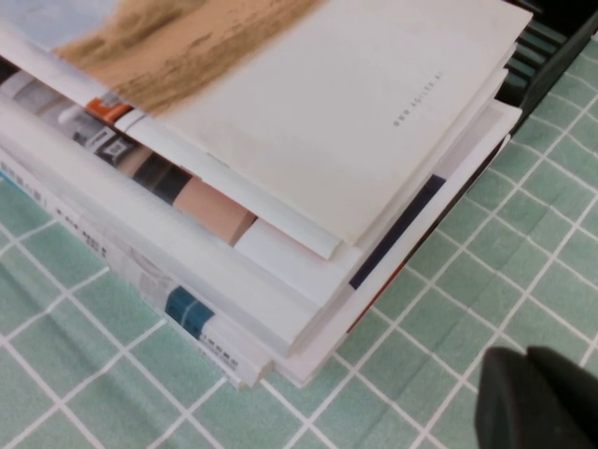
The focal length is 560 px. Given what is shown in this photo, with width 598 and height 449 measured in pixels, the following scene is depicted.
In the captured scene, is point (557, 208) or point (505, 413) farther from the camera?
point (557, 208)

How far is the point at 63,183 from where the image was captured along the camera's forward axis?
9.67 inches

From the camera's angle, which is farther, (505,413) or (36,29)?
(36,29)

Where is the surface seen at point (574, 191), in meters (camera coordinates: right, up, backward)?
(0.205, 0.029, -0.412)

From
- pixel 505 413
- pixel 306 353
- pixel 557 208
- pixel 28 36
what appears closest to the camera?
pixel 505 413

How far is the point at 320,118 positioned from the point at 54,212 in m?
0.13

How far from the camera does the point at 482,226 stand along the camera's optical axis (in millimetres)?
380

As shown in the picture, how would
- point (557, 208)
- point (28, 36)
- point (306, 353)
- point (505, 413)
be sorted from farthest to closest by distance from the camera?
point (557, 208)
point (28, 36)
point (306, 353)
point (505, 413)

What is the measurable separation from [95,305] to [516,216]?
0.28 metres

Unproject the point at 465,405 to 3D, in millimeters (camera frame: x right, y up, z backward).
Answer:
(94, -94, -308)

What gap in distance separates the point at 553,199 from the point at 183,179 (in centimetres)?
28.3

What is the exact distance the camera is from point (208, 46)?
285mm

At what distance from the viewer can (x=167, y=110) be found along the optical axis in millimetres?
255

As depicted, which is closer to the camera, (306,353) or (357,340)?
(306,353)

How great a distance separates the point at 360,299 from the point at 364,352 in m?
0.08

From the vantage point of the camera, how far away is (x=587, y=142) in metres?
0.45

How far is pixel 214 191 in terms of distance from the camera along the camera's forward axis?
0.24m

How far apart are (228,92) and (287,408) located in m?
0.16

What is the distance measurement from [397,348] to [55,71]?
0.23m

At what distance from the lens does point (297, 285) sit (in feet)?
0.74

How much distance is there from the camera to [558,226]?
0.39 metres

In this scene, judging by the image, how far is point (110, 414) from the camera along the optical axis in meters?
0.28

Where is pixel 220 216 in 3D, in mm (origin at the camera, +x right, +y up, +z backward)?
(-30, 6, -236)
